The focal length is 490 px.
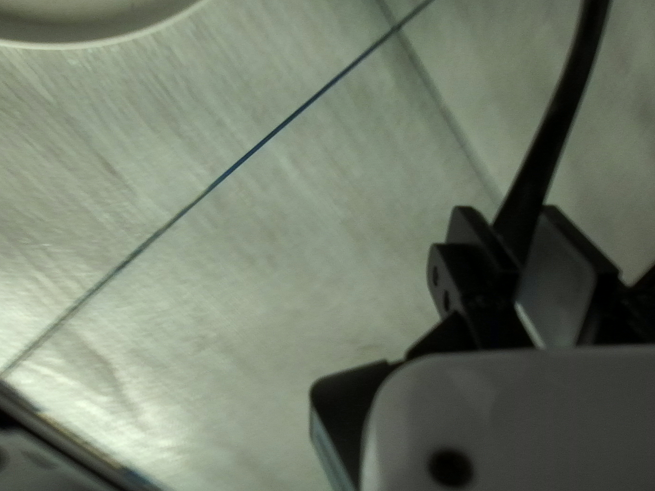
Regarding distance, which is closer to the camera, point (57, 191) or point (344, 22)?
point (57, 191)

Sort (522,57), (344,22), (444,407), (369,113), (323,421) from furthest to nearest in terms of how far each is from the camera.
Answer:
1. (522,57)
2. (369,113)
3. (344,22)
4. (323,421)
5. (444,407)

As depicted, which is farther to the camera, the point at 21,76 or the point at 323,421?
the point at 21,76

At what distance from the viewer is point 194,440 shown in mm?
315

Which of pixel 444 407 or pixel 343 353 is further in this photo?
pixel 343 353

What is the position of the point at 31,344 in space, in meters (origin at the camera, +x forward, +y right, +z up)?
(0.263, -0.163, -0.054)

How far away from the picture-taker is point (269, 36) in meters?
0.27

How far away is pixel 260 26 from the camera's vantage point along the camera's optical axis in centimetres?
26.6

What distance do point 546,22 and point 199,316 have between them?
29.7cm

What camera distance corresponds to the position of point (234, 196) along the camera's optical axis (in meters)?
0.28

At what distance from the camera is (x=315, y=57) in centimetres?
28.1

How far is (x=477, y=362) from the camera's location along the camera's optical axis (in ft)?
0.28

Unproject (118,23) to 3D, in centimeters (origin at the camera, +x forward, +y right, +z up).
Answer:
(22.9, -10.0, 10.6)

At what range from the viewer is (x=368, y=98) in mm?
300

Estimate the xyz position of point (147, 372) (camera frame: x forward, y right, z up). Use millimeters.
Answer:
(292, -109, -76)

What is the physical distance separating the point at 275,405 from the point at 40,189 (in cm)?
19.7

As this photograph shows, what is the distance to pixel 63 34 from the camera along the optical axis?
21.9cm

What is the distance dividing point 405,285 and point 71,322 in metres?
0.21

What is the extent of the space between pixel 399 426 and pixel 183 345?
245 mm

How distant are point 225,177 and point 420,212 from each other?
13.4 cm

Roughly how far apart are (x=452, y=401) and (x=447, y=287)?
0.06 metres

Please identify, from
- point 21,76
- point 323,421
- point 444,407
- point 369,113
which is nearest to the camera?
point 444,407

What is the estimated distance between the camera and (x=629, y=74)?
372mm
